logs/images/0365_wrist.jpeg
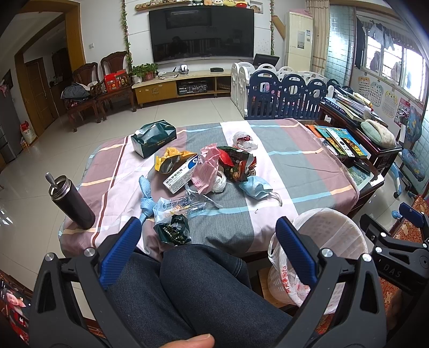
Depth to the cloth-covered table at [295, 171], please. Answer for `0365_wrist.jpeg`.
0.485 metres

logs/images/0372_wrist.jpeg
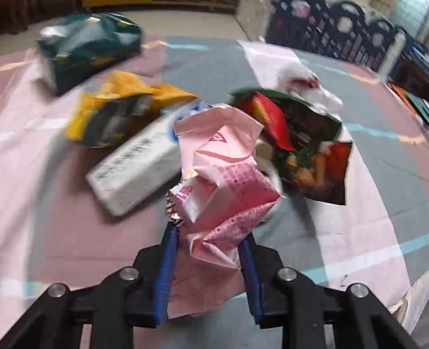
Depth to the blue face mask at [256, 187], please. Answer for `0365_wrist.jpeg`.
0.395 metres

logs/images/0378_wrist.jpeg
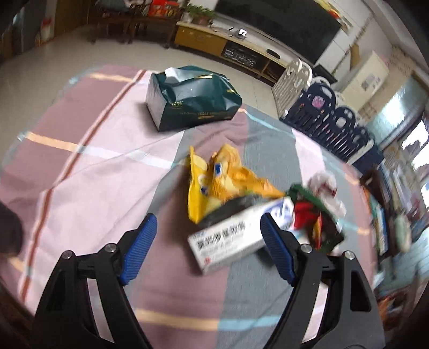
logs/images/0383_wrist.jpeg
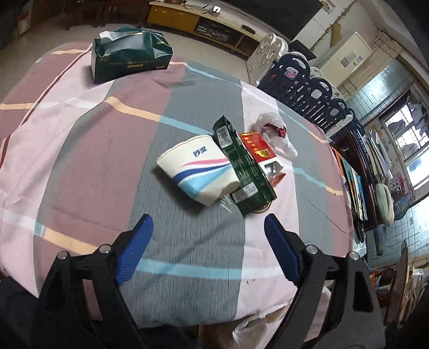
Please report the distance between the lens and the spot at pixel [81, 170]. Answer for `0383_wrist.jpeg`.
0.160 metres

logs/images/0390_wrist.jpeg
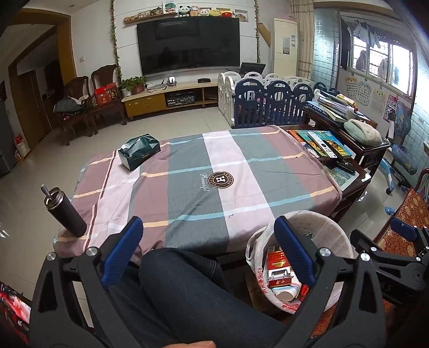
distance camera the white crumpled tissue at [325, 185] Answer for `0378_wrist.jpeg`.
0.282 metres

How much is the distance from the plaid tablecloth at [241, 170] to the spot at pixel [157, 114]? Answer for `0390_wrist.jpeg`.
2.254 metres

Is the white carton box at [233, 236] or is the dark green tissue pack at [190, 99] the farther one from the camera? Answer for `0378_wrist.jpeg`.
the dark green tissue pack

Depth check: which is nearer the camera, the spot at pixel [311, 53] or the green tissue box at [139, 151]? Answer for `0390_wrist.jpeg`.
the green tissue box at [139, 151]

